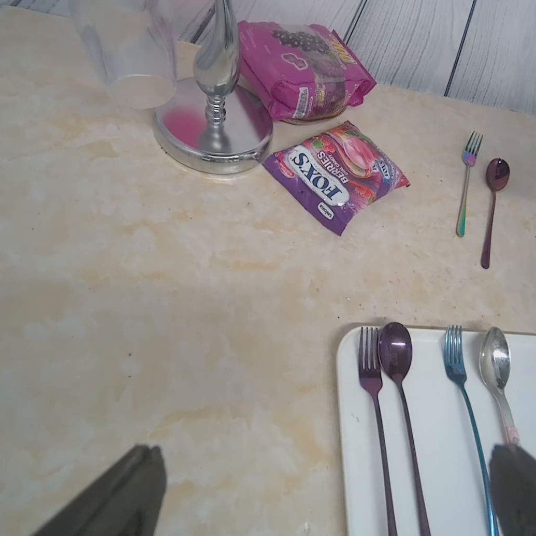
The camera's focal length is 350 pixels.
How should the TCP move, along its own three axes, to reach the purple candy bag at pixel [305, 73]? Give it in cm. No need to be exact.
Go 1cm to the left, 8cm up and 41cm forward.
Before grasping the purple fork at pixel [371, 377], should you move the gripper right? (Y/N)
Y
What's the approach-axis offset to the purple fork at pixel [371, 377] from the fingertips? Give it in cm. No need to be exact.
About 18cm, forward only.
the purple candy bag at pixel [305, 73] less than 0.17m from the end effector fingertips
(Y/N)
N
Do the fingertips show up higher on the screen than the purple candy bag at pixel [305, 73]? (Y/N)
N.
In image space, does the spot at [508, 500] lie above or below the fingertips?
In the picture, the spot at [508, 500] is below the fingertips.
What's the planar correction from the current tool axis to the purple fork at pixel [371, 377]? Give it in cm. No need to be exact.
The sideways and vertical offset from the gripper's axis to the purple fork at pixel [371, 377] is 6cm to the right and 16cm down.
